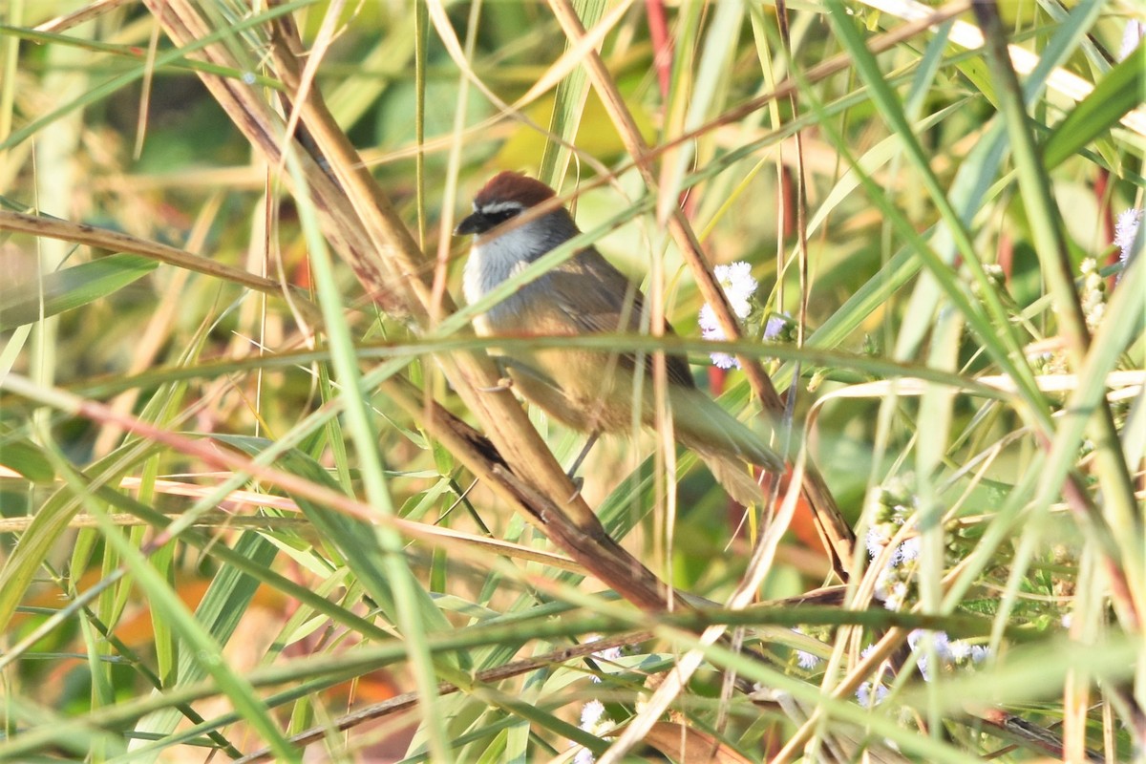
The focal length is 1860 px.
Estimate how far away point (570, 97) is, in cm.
62.9
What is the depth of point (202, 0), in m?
0.531
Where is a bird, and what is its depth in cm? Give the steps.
Location: (588, 313)
Opposite edges: (469, 217), (755, 503)
Span in the image = sqrt((755 - 469)^2 + (503 - 217)^2) = 404 px
Real span: about 16.9 cm
Depth = focal length * real span / span in the image = 1860 * 16.9 / 404 = 77.8 cm
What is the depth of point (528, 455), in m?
0.572
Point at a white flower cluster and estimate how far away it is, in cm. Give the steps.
Location: (942, 654)
Opposite edges: (856, 689), (985, 645)
Span in the image = sqrt((985 - 856)^2 + (689 - 645)^2) = 136 px
Real span: about 4.2 cm
Depth = focal length * real span / span in the image = 1860 * 4.2 / 136 = 57.4 cm
